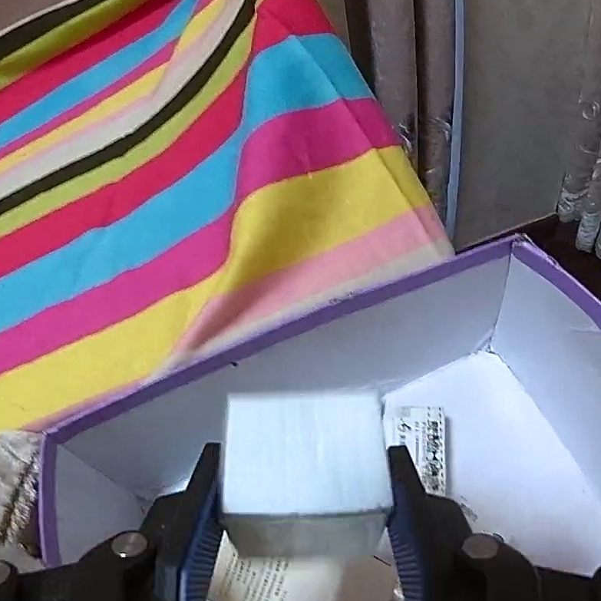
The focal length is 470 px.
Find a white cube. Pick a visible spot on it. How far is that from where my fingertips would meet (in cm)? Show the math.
Where the fingertips would meet: pixel (311, 463), depth ≈ 12.9 cm
White cube: pixel (306, 470), depth ≈ 9.6 cm
Ahead = object depth - fingertip depth = 9.6 - 12.9 = -3.3 cm
Right of the fingertips ≈ -0.1 cm
Down from the fingertips ≈ -0.8 cm
Straight-line distance = sqrt(ahead^2 + right^2 + down^2) = sqrt((-3.3)^2 + (-0.1)^2 + (-0.8)^2) = 3.4 cm
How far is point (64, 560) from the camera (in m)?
0.186
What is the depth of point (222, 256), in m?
0.269
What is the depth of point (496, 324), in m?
0.316
